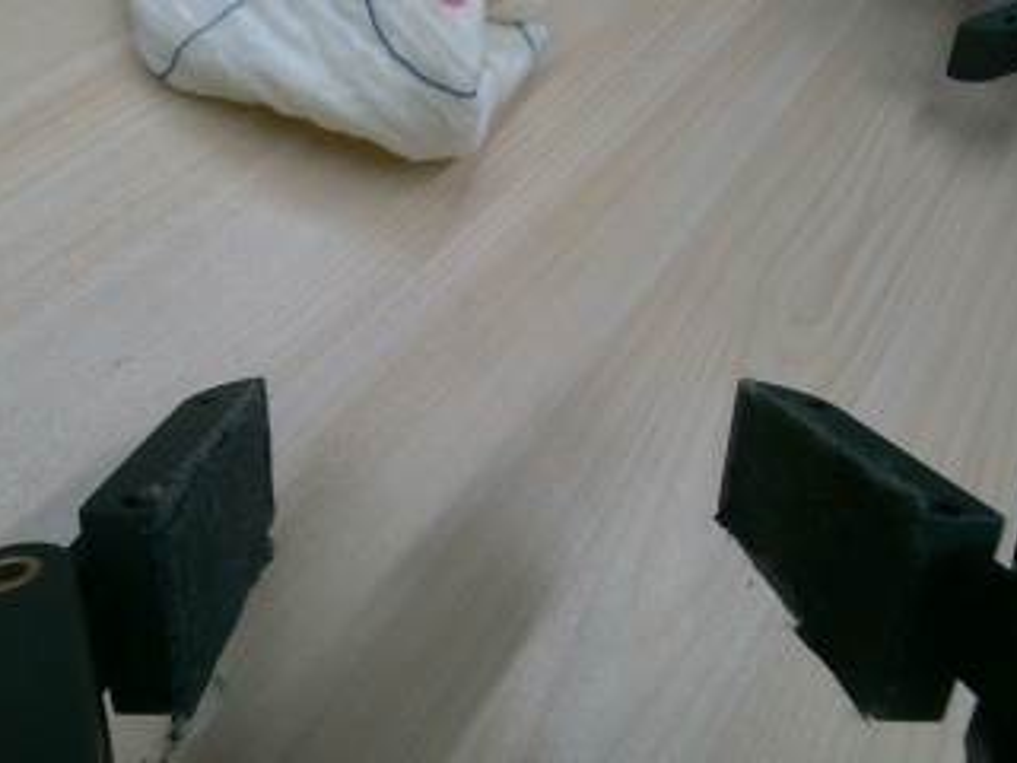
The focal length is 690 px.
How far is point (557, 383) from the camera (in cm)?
14.5
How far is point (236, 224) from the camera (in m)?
0.138
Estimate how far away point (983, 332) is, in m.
0.196
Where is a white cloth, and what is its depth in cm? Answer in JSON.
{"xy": [398, 71], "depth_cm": 13.1}
